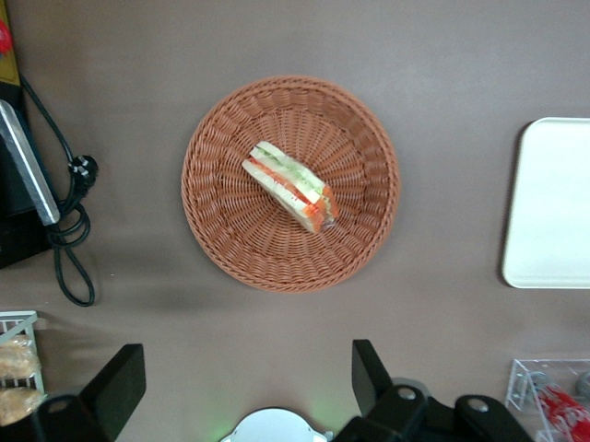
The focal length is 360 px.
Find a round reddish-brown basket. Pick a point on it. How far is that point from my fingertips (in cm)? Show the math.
Where the fingertips would meet: pixel (271, 340), depth ≈ 16.3 cm
Round reddish-brown basket: pixel (306, 115), depth ≈ 50.2 cm
Forward = object depth - fingertip depth = 50.2 - 16.3 = 33.9 cm
Right of the fingertips ≈ 2.5 cm
Down from the fingertips ≈ -20.7 cm
Distance = √(forward² + right² + down²) = √(33.9² + 2.5² + (-20.7)²) = 39.8 cm
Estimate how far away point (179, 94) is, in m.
0.502
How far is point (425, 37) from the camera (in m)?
0.498
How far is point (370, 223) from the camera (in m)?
0.513
